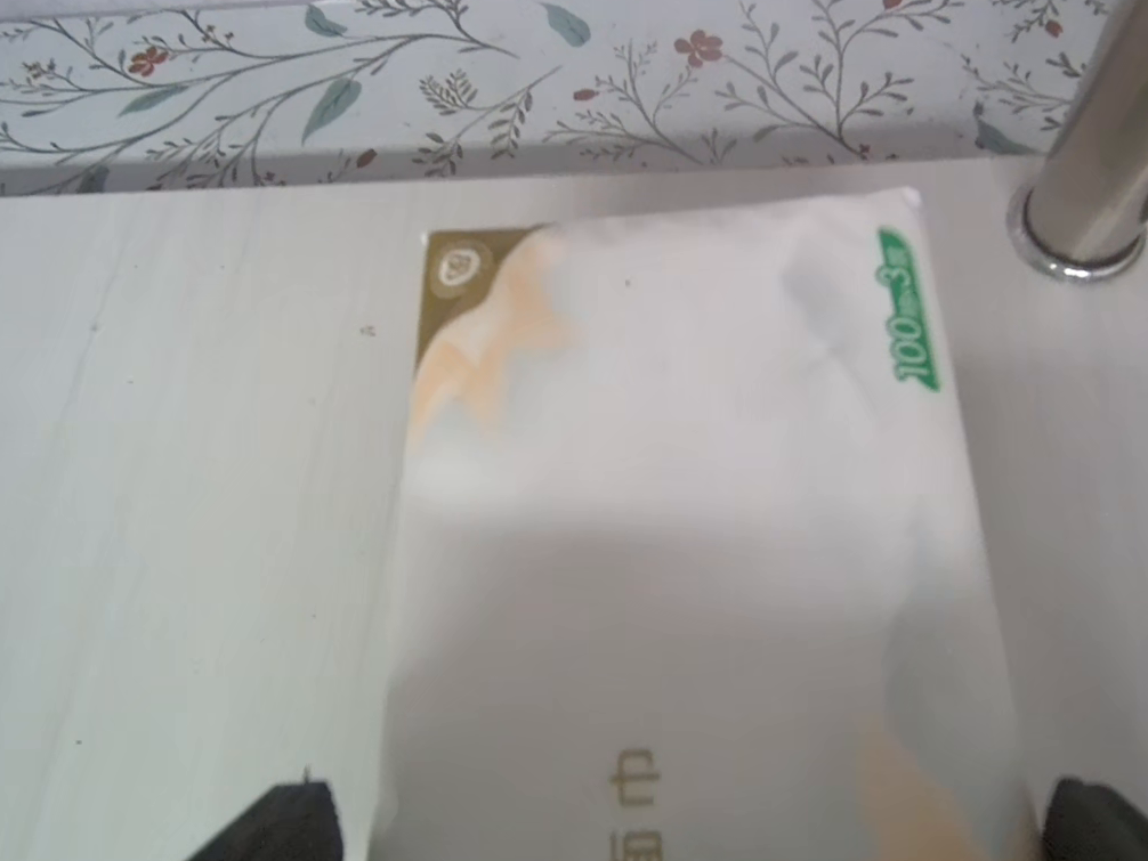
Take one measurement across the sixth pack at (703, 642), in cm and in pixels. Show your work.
Real size ~ 8.2 cm
Opposite edges: (390, 642), (1003, 642)
Apparent size = 1003 - 390 = 613 px
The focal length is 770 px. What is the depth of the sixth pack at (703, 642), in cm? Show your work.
Distance from the camera = focal length * real size / apparent size = 770 * 8.2 / 613 = 10.3 cm
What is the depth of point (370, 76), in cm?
32.2
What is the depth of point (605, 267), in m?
0.12
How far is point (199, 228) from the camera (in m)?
0.21
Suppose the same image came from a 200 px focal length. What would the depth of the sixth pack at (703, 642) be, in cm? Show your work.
Distance from the camera = focal length * real size / apparent size = 200 * 8.2 / 613 = 2.7 cm
